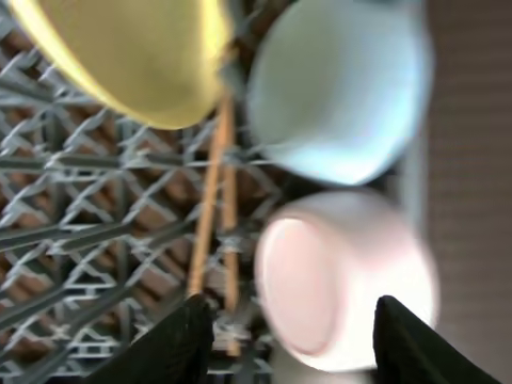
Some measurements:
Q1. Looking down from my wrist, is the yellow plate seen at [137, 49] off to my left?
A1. yes

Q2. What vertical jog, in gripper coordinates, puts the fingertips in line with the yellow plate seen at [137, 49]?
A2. up 5.9 cm

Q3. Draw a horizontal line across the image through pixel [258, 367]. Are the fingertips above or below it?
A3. above

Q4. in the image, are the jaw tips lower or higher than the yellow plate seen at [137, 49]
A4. lower

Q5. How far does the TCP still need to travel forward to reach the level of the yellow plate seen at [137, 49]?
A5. 13.6 cm

